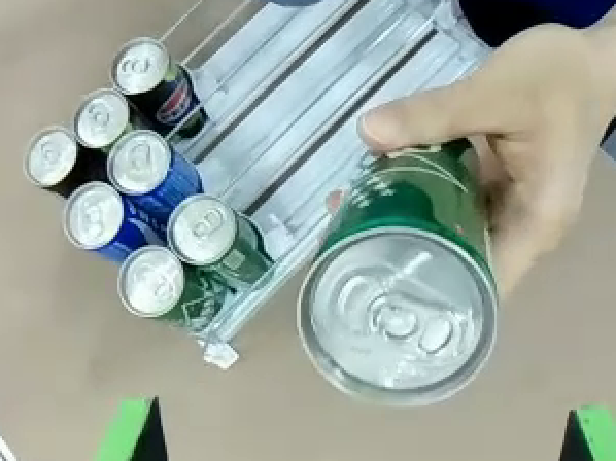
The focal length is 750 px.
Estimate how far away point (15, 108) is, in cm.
74.7
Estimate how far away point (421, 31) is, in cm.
69.3
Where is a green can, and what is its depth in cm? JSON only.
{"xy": [167, 289], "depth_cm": 52.2}
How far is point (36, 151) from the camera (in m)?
0.587
